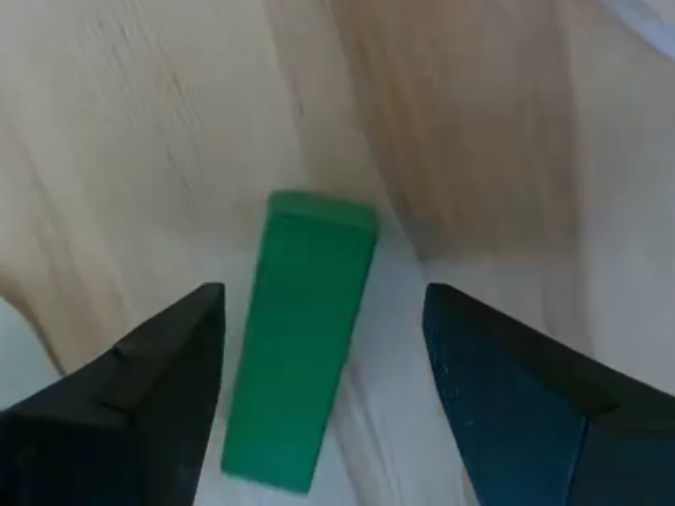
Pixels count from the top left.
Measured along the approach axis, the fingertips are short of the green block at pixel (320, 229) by 0.5 centimeters.
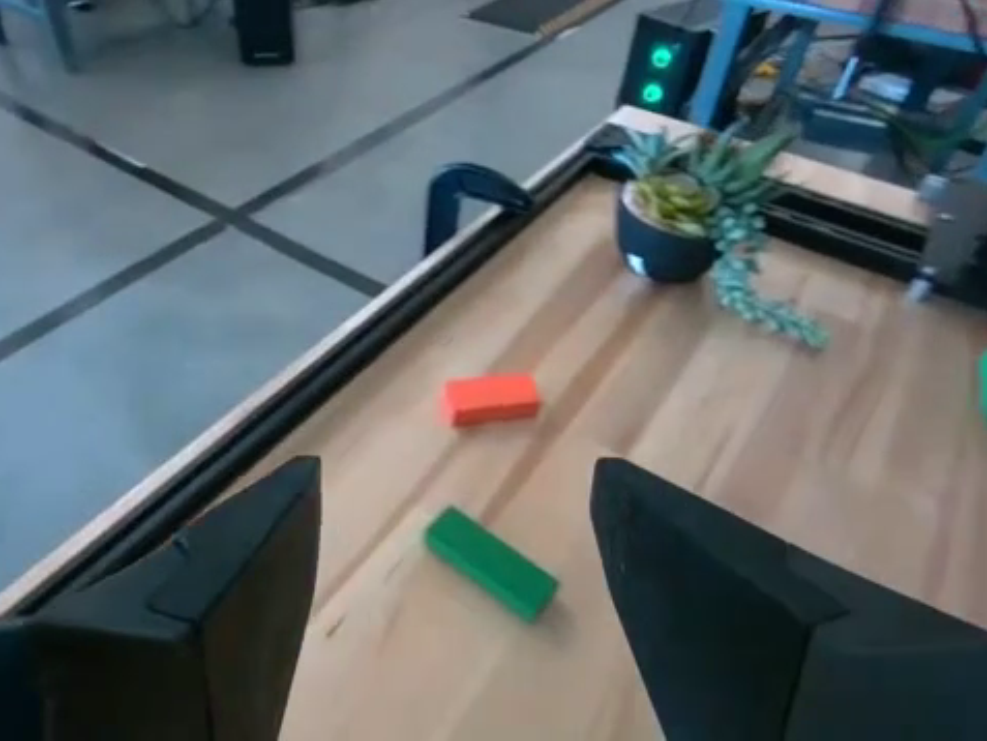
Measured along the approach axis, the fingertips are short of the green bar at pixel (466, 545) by 22.0 centimeters.
